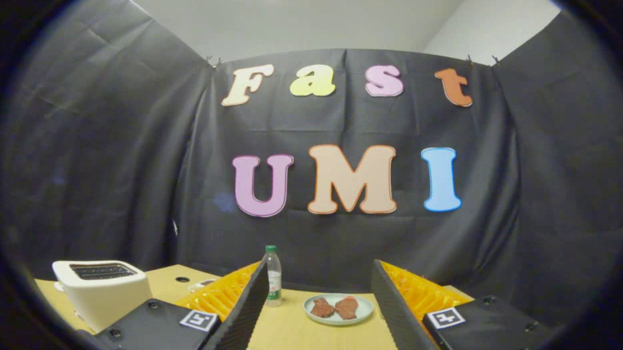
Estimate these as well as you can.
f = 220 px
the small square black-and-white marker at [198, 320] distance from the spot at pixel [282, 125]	107 centimeters
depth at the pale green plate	50 centimeters
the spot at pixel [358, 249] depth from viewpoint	85 centimeters
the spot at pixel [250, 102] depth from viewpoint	115 centimeters
